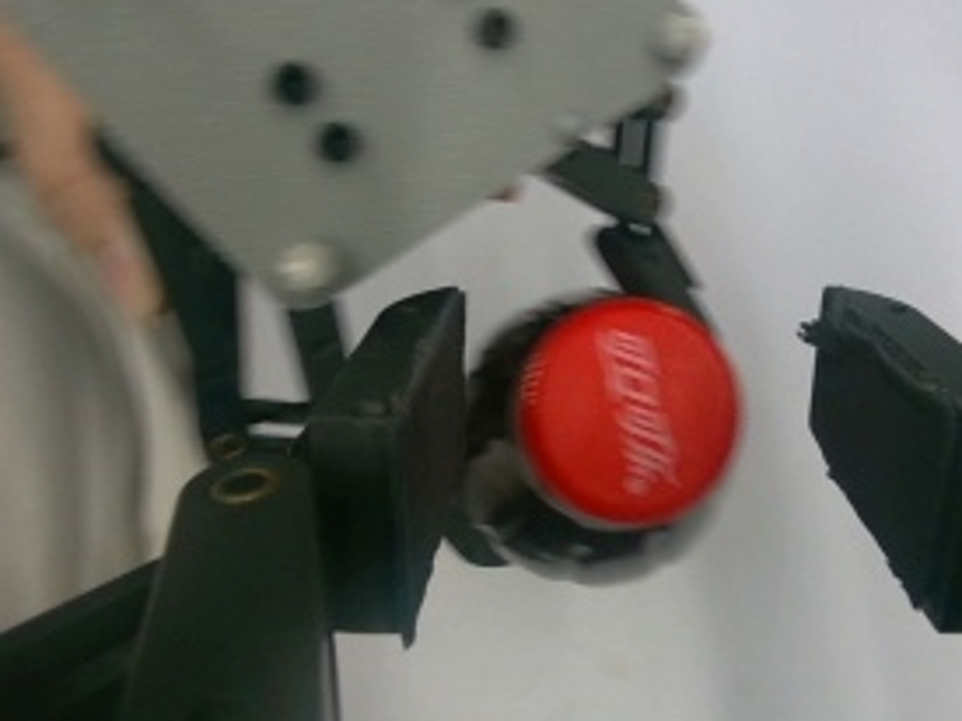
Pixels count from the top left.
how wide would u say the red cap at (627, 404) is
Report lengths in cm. 2.6 centimeters
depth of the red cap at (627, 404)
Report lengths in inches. 3.6 inches
